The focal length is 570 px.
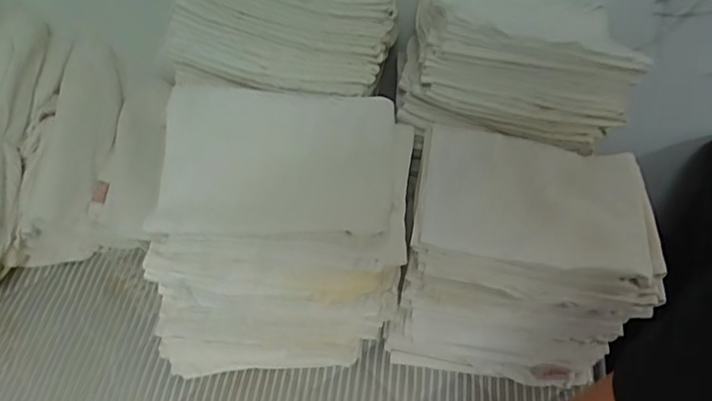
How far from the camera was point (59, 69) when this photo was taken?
0.912 m

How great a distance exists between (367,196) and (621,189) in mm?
318

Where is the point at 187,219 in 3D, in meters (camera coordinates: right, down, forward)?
(-0.179, 0.021, 0.612)

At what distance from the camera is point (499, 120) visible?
2.436ft

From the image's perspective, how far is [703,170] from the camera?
958 mm

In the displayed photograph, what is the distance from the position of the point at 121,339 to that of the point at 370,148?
486 millimetres

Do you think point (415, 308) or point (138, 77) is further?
point (138, 77)

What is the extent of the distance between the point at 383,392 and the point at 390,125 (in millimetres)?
385

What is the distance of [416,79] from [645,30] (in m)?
0.257

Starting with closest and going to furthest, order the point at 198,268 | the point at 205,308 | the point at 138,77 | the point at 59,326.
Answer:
1. the point at 198,268
2. the point at 205,308
3. the point at 59,326
4. the point at 138,77

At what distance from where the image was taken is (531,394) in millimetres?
793

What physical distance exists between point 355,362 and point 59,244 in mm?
487

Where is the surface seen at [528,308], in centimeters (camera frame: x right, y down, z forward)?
(21.0, 13.2, 70.1)

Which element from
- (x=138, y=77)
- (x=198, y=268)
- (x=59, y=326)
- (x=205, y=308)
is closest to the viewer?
(x=198, y=268)

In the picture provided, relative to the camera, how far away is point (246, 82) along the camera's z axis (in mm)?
699

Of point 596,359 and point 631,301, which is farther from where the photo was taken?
point 596,359

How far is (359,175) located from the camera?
646 mm

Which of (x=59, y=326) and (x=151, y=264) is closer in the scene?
(x=151, y=264)

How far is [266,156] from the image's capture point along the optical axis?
635 millimetres

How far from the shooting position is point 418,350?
801 mm

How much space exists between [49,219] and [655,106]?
877 millimetres

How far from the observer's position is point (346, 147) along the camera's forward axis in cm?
64.4

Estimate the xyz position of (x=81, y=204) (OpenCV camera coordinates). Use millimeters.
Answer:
(-411, 7, 860)
